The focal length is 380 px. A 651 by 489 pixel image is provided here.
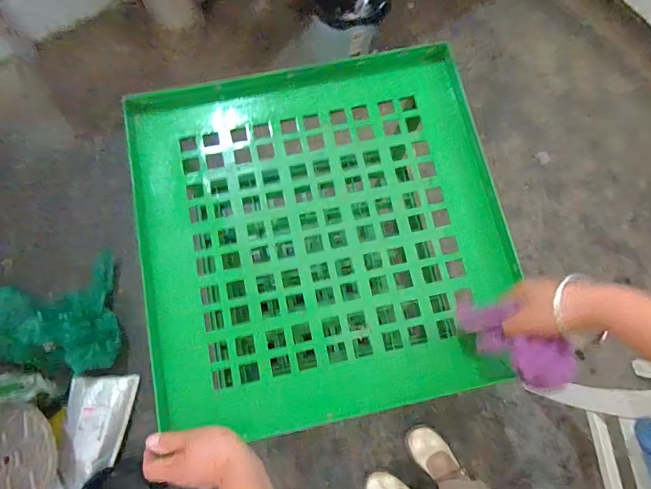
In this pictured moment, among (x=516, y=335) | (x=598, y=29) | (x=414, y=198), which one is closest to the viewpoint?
(x=516, y=335)

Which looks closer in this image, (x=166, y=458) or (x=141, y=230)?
(x=166, y=458)

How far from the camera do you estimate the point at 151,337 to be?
1.611 feet

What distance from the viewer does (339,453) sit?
1.095m

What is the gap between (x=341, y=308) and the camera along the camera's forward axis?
52.1 centimetres

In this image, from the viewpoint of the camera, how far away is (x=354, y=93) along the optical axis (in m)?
0.589

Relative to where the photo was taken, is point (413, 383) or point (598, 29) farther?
point (598, 29)

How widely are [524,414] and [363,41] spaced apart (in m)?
1.293

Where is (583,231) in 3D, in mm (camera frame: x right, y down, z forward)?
(850, -41, 1262)

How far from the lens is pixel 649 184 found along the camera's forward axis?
1.270 metres

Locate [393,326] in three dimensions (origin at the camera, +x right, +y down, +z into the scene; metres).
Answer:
(0.091, 0.110, 0.517)

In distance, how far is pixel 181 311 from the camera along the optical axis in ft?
1.659

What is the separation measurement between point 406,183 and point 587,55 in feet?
4.009

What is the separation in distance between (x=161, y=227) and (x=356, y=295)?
0.284 meters

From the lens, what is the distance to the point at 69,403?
1.041m

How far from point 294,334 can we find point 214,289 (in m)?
0.124

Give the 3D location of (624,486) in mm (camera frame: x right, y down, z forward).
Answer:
(617, 500, 785)

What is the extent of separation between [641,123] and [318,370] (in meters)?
1.449

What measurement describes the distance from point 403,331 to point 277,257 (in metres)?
0.200

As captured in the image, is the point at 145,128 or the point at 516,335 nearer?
the point at 516,335

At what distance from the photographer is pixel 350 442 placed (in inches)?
43.40

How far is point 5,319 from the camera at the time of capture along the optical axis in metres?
0.975

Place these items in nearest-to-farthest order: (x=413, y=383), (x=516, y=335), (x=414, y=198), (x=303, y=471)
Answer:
(x=516, y=335) < (x=413, y=383) < (x=414, y=198) < (x=303, y=471)
